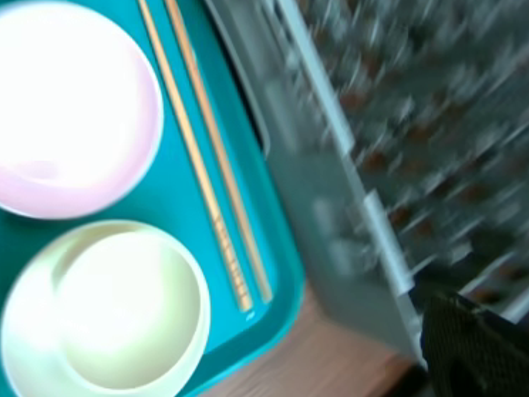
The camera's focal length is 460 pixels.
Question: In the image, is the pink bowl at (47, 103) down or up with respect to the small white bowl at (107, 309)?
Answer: Up.

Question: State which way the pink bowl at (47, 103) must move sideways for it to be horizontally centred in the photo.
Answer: Right.

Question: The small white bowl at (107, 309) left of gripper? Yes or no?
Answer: Yes.

